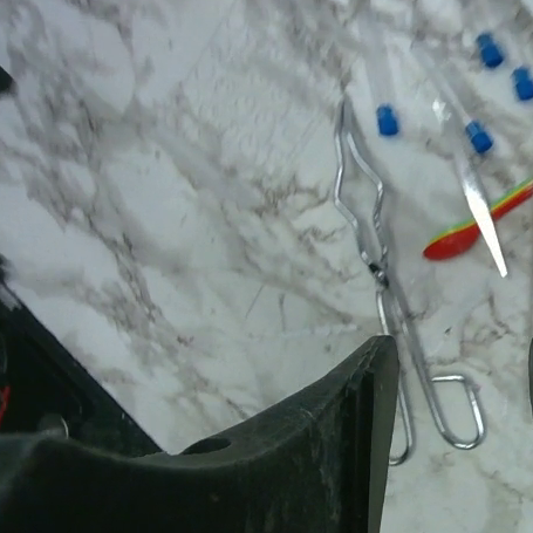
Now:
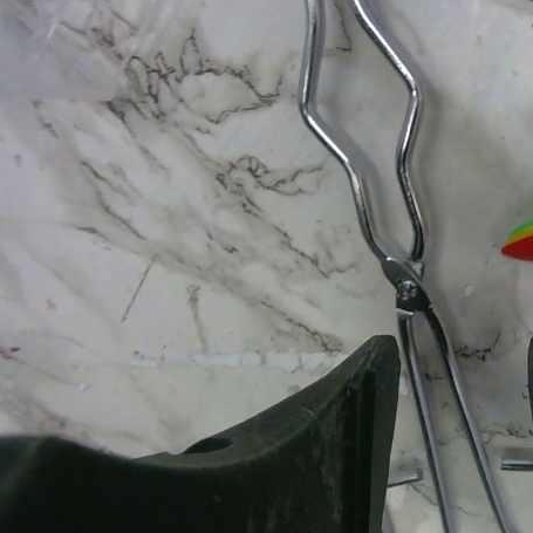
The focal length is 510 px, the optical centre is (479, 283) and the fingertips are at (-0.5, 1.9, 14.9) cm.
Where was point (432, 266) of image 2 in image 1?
[394, 270]
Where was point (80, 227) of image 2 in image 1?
[234, 269]
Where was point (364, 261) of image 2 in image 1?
[363, 271]
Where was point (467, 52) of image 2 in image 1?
[406, 172]
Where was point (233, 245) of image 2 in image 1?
[302, 270]
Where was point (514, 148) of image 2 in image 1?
[428, 209]
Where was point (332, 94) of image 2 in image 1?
[349, 194]
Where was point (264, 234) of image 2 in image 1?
[317, 263]
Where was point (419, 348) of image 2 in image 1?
[388, 312]
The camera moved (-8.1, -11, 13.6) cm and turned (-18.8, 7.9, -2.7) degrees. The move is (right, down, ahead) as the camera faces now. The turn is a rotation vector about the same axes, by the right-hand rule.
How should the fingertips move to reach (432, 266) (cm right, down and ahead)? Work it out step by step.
Match in image 1: (394, 270)
Lens distortion: small
With the camera's turn undone = (394, 270) rotated by (18.8, -7.9, 2.7) degrees = (315, 85)
Shift in y = 85 − 266 = -181 px
Pixels from centre = 85 − 283 = -198 px
Depth = (focal length × move down − pixels from centre × move ahead) ÷ shift = (510 × (-11) − (-198) × 13.6) ÷ (-181) = (-5610 − (-2692.8)) ÷ (-181) = -2917.2 ÷ (-181) = 16.1 cm
Right of the camera = (x − centre x) × depth ÷ focal length = (432 − 479) × 16.1 ÷ 510 = -1.5 cm
Down from the camera = (y − centre y) × depth ÷ focal length = (266 − 283) × 16.1 ÷ 510 = -0.5 cm
Offset = (right, down, depth) − fingertips = (-1.5, -0.5, 16.1) − (-0.5, 1.9, 14.9) = (-1.0, -2.4, 1.2) cm
Would closing now pinch that exact spot? no
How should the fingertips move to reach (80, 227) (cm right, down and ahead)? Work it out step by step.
Match in image 1: (234, 269)
Lens distortion: small
With the camera's turn undone = (234, 269) rotated by (18.8, -7.9, 2.7) degrees = (123, 69)
Shift in y = 69 − 227 = -158 px
Pixels from centre = 69 − 283 = -214 px
Depth = (focal length × move down − pixels from centre × move ahead) ÷ shift = (510 × (-11) − (-214) × 13.6) ÷ (-158) = (-5610 − (-2910.4)) ÷ (-158) = -2699.6 ÷ (-158) = 17.1 cm
Right of the camera ≈ -13.6 cm
Down from the camera ≈ -1.9 cm
Offset = (right, down, depth) − fingertips = (-13.6, -1.9, 17.1) − (-0.5, 1.9, 14.9) = (-13.1, -3.8, 2.2) cm
Would closing now pinch that exact spot? no
